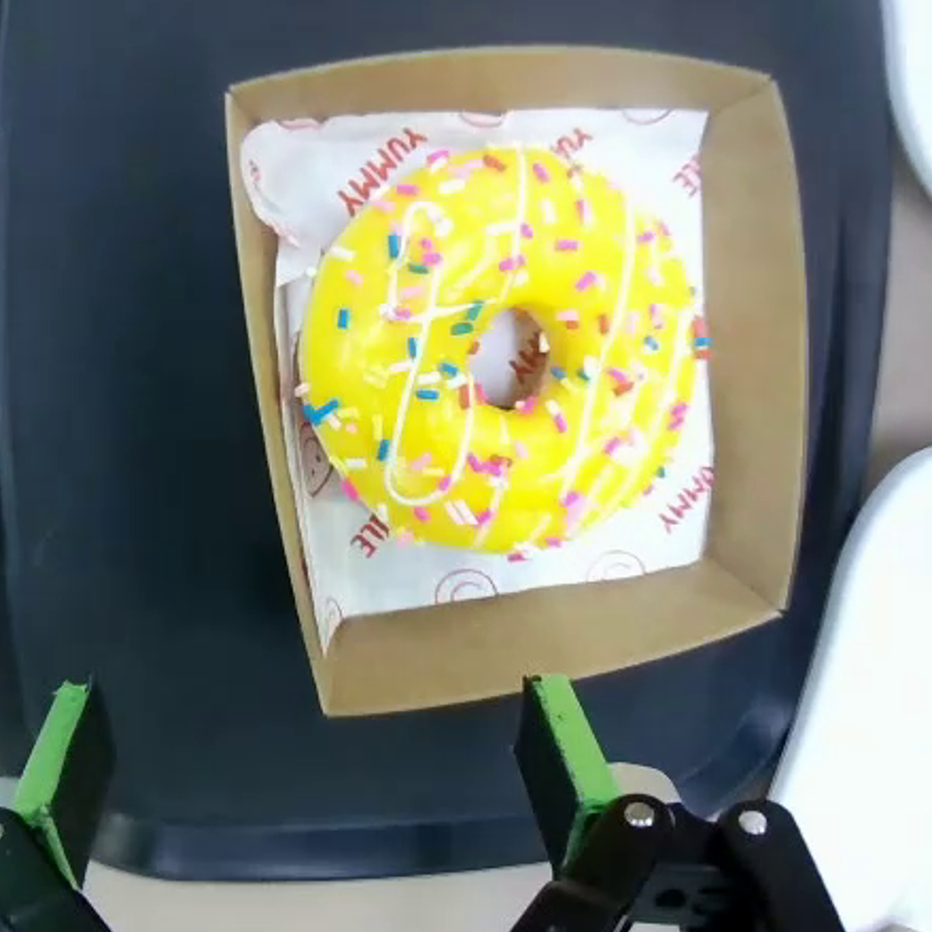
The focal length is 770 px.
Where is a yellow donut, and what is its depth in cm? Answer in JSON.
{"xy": [487, 232], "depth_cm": 14.9}
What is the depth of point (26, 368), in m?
0.185
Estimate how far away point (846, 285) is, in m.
0.201
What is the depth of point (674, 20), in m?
0.180
